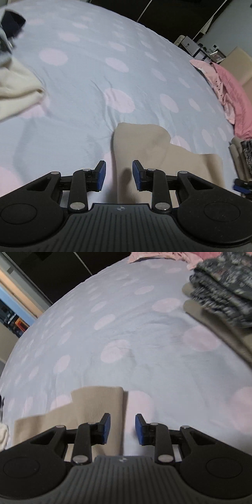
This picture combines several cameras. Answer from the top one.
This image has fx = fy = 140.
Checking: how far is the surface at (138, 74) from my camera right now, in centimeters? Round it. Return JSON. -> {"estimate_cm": 40}
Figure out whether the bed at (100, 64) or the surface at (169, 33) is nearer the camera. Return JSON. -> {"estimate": "bed at (100, 64)"}
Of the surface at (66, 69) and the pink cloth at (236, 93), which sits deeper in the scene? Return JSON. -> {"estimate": "pink cloth at (236, 93)"}
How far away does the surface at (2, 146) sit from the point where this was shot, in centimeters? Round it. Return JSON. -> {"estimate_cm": 13}
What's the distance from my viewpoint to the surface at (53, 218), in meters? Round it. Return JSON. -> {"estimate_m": 0.05}
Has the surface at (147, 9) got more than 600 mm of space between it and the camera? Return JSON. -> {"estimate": true}
